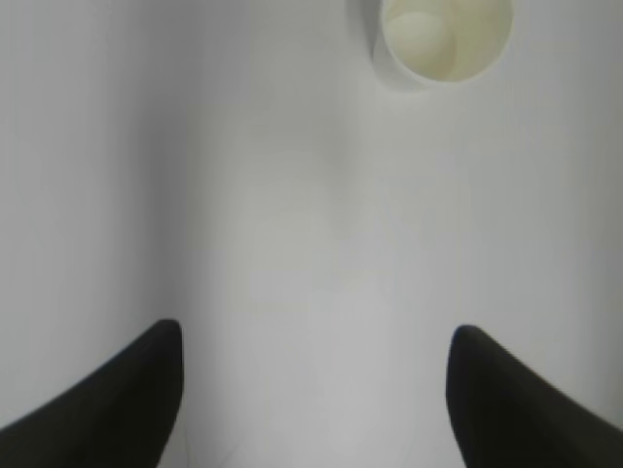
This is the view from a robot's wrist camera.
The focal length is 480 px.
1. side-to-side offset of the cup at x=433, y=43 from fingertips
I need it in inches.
3.3 inches to the right.
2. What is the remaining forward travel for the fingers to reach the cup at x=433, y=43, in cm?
27.1 centimeters.
